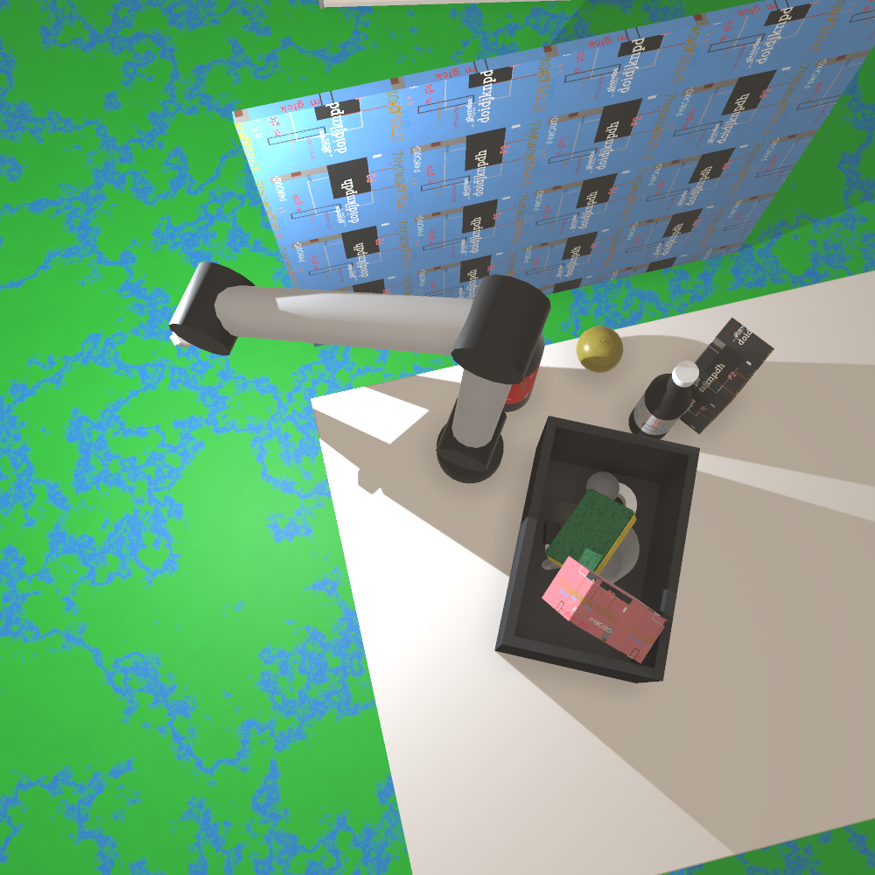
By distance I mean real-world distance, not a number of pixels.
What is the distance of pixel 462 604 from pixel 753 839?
495mm

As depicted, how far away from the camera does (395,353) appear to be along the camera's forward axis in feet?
7.111

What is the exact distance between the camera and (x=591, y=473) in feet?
4.605

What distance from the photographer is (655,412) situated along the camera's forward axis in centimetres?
129.5

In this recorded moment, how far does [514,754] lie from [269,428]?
105.0 cm

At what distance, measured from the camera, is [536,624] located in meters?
1.347

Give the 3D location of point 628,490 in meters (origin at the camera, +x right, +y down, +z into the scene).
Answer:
(0.275, 0.076, 1.378)

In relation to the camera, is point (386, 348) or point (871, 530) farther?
point (871, 530)

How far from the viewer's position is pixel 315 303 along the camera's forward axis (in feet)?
3.285

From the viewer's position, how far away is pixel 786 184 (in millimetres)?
2277

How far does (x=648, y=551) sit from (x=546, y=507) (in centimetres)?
15.9

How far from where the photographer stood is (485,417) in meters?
1.134

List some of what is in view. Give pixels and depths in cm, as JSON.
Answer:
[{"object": "bottle", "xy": [664, 402], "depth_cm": 126.8}, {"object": "ball", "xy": [604, 484], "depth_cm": 133.1}]

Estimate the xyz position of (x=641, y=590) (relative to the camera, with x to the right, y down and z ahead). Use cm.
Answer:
(29.0, 21.7, 135.9)

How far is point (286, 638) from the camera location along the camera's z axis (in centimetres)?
200.2

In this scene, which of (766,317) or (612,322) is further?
(612,322)

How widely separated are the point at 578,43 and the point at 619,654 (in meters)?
0.866

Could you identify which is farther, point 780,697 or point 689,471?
point 780,697
